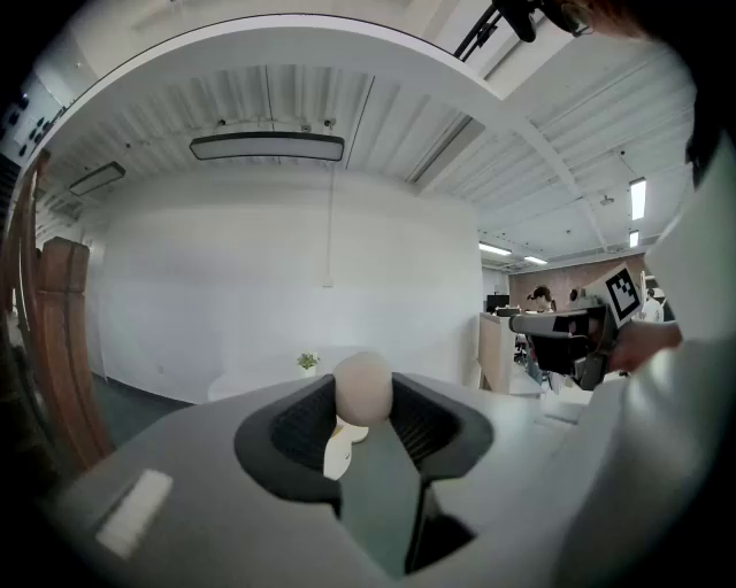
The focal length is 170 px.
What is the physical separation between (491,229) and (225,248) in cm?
422.6

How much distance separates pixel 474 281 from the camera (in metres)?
2.013

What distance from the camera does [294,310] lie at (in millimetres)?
1474

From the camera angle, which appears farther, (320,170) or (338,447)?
(320,170)

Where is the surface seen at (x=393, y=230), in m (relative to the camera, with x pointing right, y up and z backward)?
(0.309, 0.647, -1.766)

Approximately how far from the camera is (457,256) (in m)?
1.960

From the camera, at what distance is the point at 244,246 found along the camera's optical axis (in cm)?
138.0

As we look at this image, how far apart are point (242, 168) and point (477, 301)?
10.450ft

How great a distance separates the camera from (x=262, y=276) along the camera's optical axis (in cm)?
141.5

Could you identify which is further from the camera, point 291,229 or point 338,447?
point 291,229

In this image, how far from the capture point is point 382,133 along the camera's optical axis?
4.047 ft

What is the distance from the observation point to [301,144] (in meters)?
0.954

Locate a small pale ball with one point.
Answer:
[363, 386]

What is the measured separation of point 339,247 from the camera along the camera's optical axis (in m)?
1.608

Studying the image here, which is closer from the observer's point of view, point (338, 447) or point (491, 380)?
point (338, 447)

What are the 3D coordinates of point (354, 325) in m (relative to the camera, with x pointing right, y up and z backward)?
(-0.093, -0.325, -1.601)

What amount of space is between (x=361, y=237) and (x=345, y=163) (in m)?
0.860

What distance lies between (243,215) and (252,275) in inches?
23.82
